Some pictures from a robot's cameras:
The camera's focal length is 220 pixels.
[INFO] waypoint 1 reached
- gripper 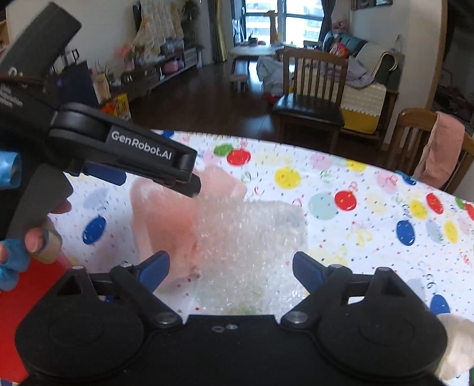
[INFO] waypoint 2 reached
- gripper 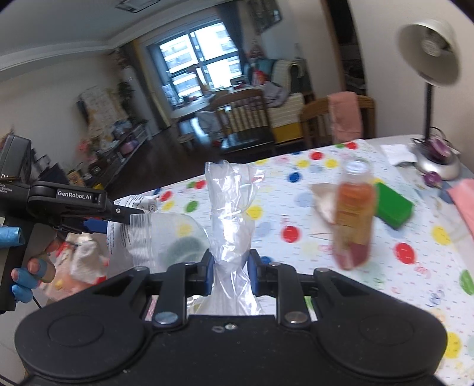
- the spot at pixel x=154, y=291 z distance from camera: 0.09 m
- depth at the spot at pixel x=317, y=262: 0.36 m
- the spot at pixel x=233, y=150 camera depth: 1.59 m
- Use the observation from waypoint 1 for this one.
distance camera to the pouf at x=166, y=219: 0.19 m
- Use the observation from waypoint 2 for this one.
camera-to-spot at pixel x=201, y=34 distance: 3.65 m
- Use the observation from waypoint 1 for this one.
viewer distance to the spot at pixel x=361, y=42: 1.60 m
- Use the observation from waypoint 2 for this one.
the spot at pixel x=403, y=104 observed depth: 0.64 m
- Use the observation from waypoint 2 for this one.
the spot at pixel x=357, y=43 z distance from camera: 3.14 m
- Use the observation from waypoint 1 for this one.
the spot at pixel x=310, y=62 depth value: 1.19 m
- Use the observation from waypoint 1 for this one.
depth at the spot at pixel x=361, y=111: 1.31 m
